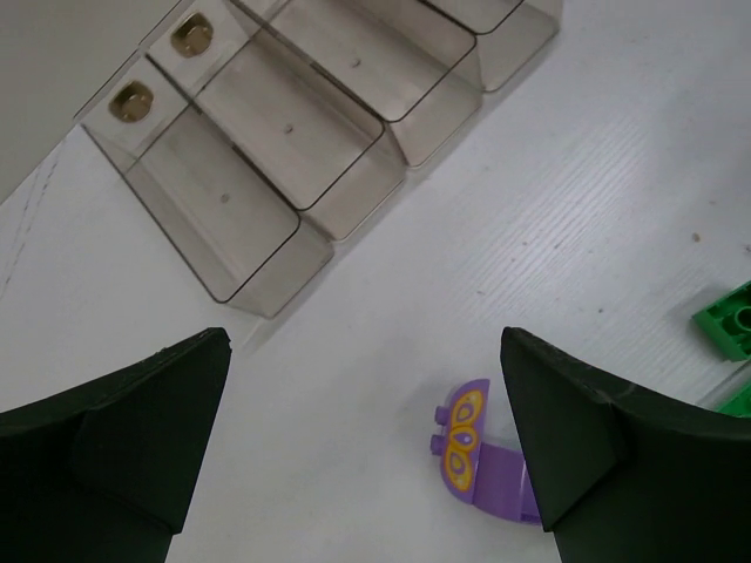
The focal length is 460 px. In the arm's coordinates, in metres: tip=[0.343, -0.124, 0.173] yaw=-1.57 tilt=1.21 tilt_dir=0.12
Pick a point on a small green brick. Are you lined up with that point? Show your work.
Small green brick: at (725, 319)
Where the gripper would land if lowered vertically: (447, 384)
Error right in the picture ≈ 0.154 m
Error up in the picture ≈ 0.027 m
Picture right, in the arm's axes = (cos(yaw), sin(yaw)) = (cos(-1.57), sin(-1.57)) = (0.001, -1.000)
Picture up, in the arm's axes = (-sin(yaw), cos(yaw)) = (1.000, 0.001)
Move = error right × picture right + error up × picture up = 0.154 × (0.001, -1.000) + 0.027 × (1.000, 0.001) = (0.027, -0.154) m
Target = tip + move = (0.343, -0.124) + (0.027, -0.154) = (0.370, -0.278) m
Length of the move = √(0.027² + (-0.154)²) = 0.156 m
Lined up (within 0.02 m)? 0.156 ≥ 0.02, so no
